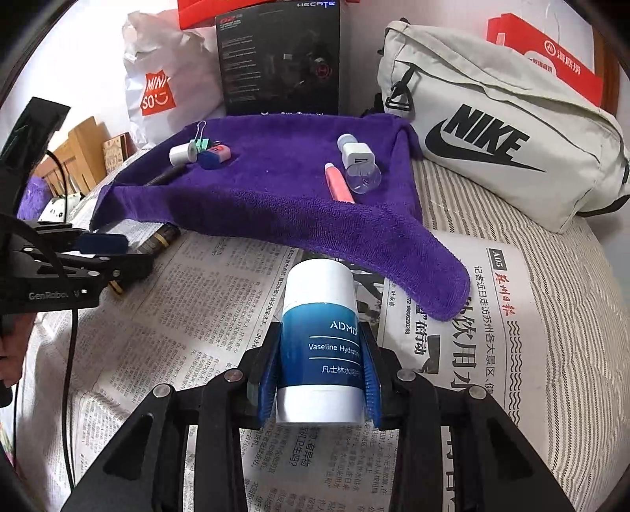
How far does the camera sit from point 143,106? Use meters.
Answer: Close to 0.277 m.
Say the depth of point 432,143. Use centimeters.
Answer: I'd say 23.6 cm.
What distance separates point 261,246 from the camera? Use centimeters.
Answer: I'd estimate 16.9 cm.
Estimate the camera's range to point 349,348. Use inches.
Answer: Its depth is about 3.6 in.
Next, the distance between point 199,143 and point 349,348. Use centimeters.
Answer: They're about 33.1 cm apart.
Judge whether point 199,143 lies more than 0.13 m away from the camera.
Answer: yes
